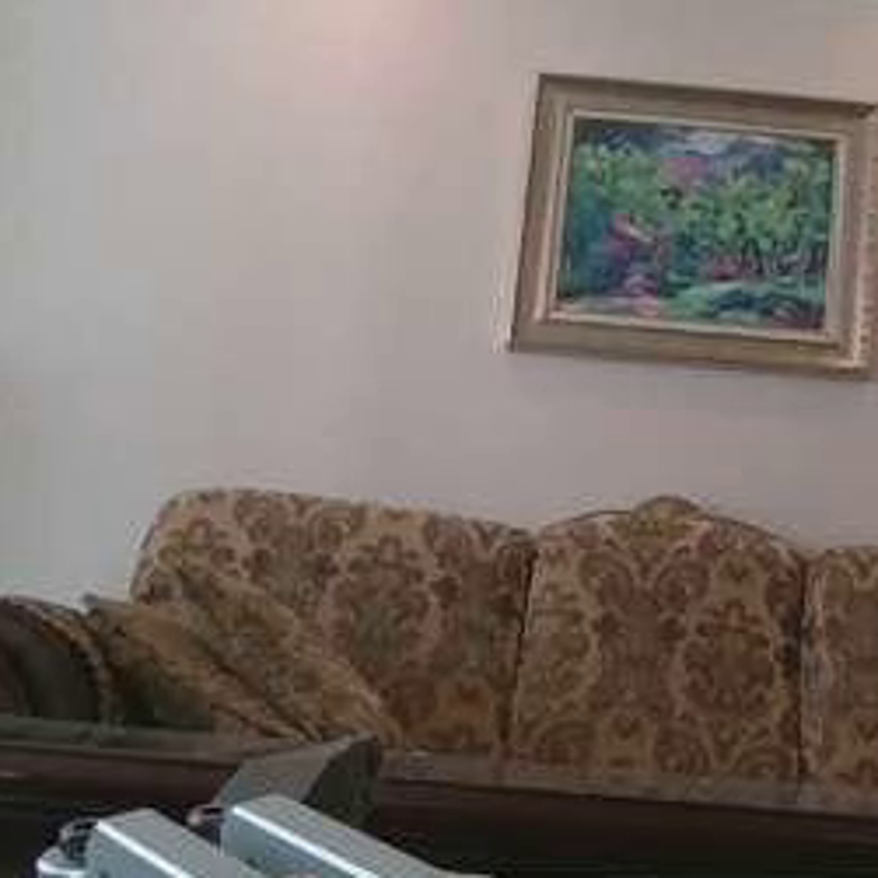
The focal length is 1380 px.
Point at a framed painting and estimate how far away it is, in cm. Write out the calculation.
Location: (701, 218)
Edges: (525, 211), (877, 240)
Span in the image = sqrt((877 - 525)^2 + (240 - 211)^2) = 353 px
Physical span: about 78.4 cm
Depth = focal length * physical span / span in the image = 1380 * 78.4 / 353 = 306.5 cm
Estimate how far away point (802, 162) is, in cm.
308.2
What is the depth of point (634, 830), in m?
0.72
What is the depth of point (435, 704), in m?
2.49
